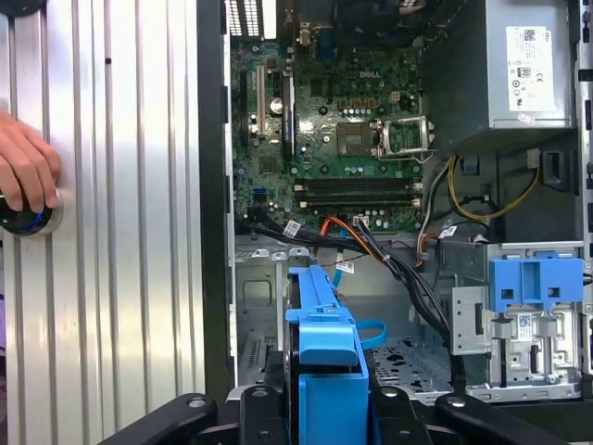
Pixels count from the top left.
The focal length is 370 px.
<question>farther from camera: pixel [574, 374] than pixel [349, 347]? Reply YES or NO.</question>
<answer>YES</answer>
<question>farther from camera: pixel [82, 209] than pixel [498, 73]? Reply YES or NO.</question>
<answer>YES</answer>
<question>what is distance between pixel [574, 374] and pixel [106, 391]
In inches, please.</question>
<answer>20.6</answer>
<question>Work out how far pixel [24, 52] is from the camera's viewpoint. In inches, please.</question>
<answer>18.5</answer>
